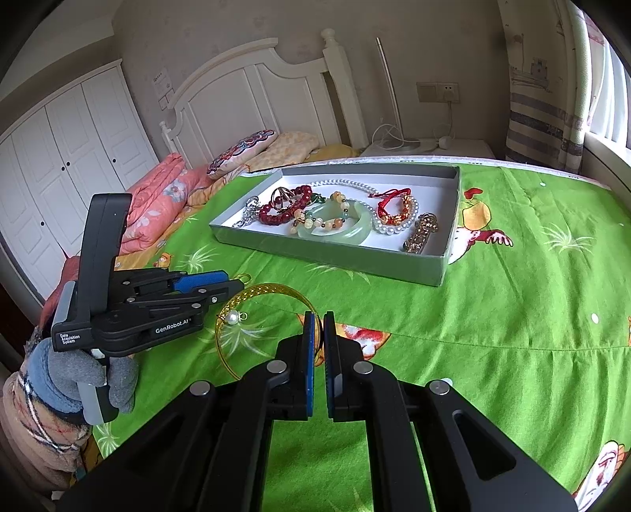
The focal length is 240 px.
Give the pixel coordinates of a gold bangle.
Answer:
(252, 293)

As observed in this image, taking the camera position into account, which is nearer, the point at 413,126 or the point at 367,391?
the point at 367,391

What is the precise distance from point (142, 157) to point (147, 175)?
1.127 meters

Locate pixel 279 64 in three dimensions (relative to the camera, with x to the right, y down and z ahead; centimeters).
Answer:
(-17.9, -90.9, 84.7)

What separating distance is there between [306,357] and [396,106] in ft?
3.262

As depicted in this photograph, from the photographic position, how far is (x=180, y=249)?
0.357 m

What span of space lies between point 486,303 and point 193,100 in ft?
5.692

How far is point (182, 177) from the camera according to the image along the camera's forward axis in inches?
42.94

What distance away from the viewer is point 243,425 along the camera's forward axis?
51 mm

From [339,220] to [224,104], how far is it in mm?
1337

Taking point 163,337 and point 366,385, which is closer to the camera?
point 366,385

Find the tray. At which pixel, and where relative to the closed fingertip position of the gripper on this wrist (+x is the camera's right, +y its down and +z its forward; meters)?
[335, 256], offset (0.015, -0.040, 0.081)

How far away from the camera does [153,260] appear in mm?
365

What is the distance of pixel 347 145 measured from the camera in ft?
3.263

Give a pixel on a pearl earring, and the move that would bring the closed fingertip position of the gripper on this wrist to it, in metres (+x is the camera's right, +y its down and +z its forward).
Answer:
[233, 317], offset (-0.074, 0.013, 0.070)

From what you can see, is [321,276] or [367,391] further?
[321,276]

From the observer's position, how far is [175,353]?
19.3 cm

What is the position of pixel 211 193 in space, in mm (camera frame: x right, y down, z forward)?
(-476, -302, 986)

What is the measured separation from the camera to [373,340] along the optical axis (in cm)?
15.7

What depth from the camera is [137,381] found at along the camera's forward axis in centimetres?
17.5
